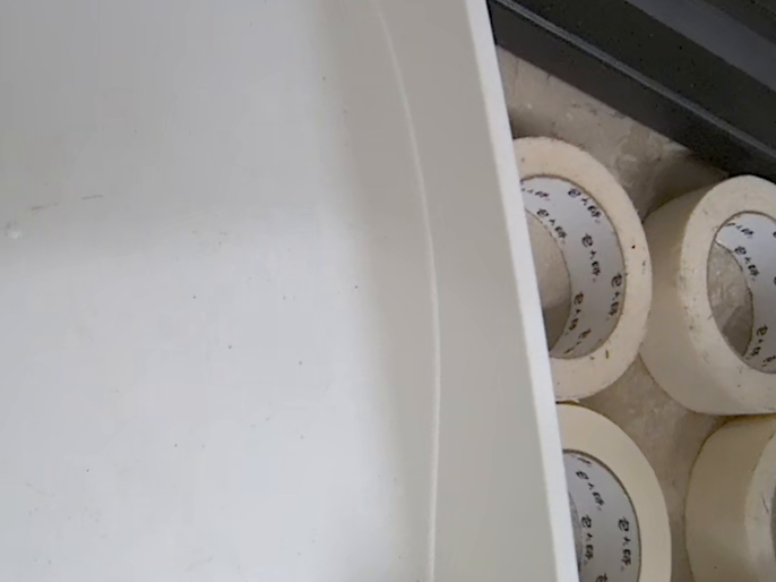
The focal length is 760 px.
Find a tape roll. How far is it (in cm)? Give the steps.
Location: (740, 216)
Endpoints: (735, 414), (746, 177)
Span in the image = √((746 - 735)² + (414 - 177)²) = 237 px
Physical span ≈ 11.9 cm
Depth = focal length · physical span / span in the image = 760 · 11.9 / 237 = 38.2 cm
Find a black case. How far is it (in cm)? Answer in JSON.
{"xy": [756, 14], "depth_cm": 36.0}
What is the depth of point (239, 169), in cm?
32.9
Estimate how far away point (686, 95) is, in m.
0.38
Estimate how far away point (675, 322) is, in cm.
38.1
